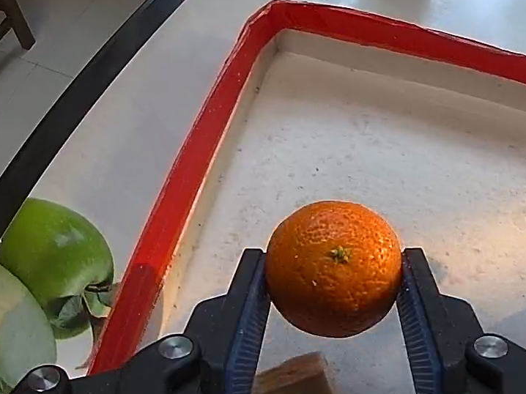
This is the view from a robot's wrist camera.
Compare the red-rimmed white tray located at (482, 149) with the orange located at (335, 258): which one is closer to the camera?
The orange.
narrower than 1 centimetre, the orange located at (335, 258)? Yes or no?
No.
